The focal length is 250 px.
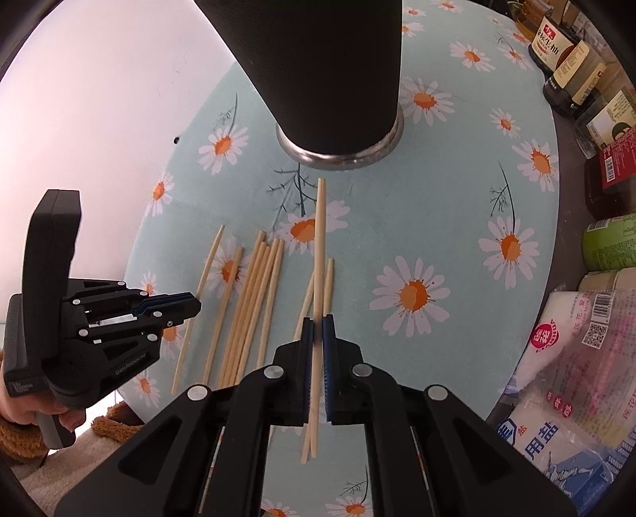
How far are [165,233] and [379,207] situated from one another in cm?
22.0

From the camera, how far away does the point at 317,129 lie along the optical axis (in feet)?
0.504

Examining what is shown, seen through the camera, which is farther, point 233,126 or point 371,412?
point 233,126

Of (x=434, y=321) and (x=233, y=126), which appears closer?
(x=434, y=321)

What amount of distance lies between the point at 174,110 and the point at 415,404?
1.611 meters

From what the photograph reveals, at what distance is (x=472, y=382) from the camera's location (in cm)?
15.4

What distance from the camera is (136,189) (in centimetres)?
107.9

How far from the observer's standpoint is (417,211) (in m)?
0.177

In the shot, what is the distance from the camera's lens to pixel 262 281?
197mm

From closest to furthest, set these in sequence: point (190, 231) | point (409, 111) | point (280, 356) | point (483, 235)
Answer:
1. point (280, 356)
2. point (483, 235)
3. point (409, 111)
4. point (190, 231)

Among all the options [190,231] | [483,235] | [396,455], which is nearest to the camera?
[396,455]

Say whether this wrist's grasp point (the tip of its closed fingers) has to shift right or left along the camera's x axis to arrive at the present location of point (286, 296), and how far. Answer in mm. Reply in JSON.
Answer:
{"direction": "left", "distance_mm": 25}

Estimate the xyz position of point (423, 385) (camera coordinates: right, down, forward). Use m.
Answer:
(0.086, 0.097, 0.164)

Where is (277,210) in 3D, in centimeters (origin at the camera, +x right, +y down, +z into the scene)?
(-3.3, -4.5, 20.2)

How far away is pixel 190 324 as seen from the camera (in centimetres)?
21.3

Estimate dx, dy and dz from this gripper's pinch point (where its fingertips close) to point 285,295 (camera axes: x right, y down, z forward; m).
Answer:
(-0.026, -0.011, 0.066)

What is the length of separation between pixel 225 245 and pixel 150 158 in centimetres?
135.3

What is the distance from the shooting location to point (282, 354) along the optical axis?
0.299ft

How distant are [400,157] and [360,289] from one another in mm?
115

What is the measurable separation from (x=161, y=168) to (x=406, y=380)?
157.8 cm

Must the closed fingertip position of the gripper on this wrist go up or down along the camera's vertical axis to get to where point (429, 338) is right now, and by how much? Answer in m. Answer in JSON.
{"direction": "down", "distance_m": 0.020}

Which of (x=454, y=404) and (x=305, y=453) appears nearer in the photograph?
(x=454, y=404)

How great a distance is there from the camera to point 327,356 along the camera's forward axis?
9.1 cm

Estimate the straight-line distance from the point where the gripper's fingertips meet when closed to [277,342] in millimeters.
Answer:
77

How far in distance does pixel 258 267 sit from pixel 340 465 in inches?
7.90

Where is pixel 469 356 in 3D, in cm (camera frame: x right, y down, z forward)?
(12.3, 7.4, 15.7)

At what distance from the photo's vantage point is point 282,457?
18.3cm
